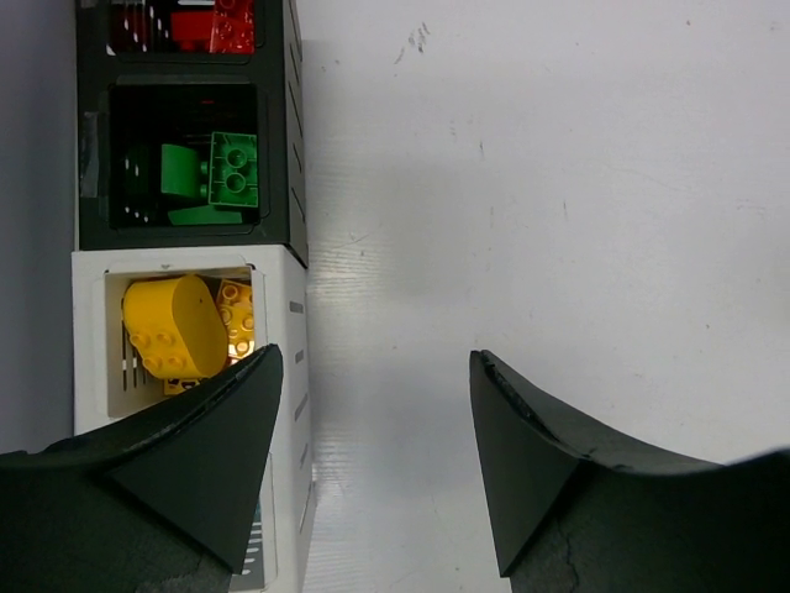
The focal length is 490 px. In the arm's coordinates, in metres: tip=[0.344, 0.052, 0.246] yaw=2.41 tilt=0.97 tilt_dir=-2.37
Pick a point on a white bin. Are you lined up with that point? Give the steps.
White bin: pixel (93, 321)
Spot straight below the gripper: (358, 346)
Offset right in the image ~ -0.137 m
Offset up in the image ~ 0.012 m
Image right, in the arm's axes = (cos(yaw), sin(yaw)) = (cos(2.41), sin(2.41)) = (-0.744, 0.668)
Image up, in the arm's axes = (-sin(yaw), cos(yaw)) = (-0.668, -0.744)
Move = offset right * image right + offset up * image up = -0.137 * (-0.744, 0.668) + 0.012 * (-0.668, -0.744) = (0.094, -0.100) m
Goal = tip + move = (0.344, 0.052) + (0.094, -0.100) = (0.438, -0.048) m
Length of the move = sqrt(0.094**2 + (-0.100)**2) = 0.137 m
Lined up (within 0.02 m)? 0.137 >= 0.02, so no
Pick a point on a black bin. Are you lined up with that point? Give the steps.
Black bin: pixel (282, 148)
Spot straight below the gripper: (358, 346)
Offset right in the image ~ -0.045 m
Offset up in the image ~ 0.104 m
Image right, in the arm's axes = (cos(yaw), sin(yaw)) = (cos(2.41), sin(2.41)) = (-0.744, 0.668)
Image up, in the arm's axes = (-sin(yaw), cos(yaw)) = (-0.668, -0.744)
Move = offset right * image right + offset up * image up = -0.045 * (-0.744, 0.668) + 0.104 * (-0.668, -0.744) = (-0.036, -0.107) m
Goal = tip + move = (0.344, 0.052) + (-0.036, -0.107) = (0.308, -0.055) m
Length of the move = sqrt((-0.036)**2 + (-0.107)**2) = 0.113 m
Lined up (within 0.02 m)? 0.113 >= 0.02, so no
